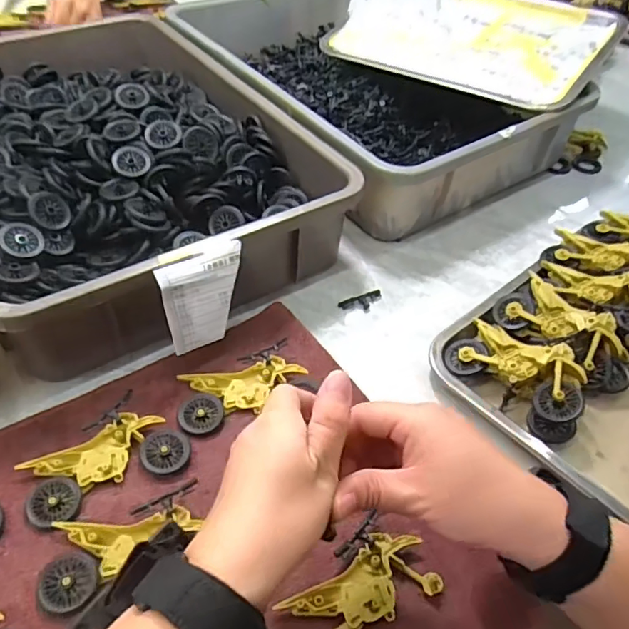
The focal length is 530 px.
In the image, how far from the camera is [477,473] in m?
0.26

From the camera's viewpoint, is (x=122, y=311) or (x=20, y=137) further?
(x=20, y=137)

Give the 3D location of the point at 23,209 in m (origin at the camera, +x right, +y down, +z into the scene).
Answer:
(-0.277, -0.098, 0.518)

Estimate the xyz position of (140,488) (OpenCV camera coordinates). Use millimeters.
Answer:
(-130, 131, 385)

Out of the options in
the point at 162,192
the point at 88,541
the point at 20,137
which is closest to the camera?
the point at 88,541

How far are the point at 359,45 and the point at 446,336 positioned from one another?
1.547 ft

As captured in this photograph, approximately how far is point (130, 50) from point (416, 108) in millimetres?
415

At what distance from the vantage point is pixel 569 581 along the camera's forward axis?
0.26 m

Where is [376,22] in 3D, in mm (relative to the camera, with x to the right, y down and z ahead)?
(84, -395, 781)

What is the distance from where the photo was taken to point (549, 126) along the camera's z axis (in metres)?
0.65

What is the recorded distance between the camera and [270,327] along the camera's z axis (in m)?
0.51

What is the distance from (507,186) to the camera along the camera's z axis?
693mm

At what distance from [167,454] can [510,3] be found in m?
0.80

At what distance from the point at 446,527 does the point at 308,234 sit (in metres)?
0.32

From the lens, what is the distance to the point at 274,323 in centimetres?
50.9

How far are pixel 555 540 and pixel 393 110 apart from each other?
23.99 inches

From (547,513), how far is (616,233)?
44.9 centimetres

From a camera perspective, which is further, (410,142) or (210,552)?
(410,142)

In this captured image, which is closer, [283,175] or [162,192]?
[162,192]

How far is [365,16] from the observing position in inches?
30.82

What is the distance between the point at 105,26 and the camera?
78.2 cm

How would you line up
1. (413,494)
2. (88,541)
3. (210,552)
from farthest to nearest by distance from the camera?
(88,541) → (413,494) → (210,552)

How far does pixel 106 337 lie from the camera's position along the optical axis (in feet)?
1.48
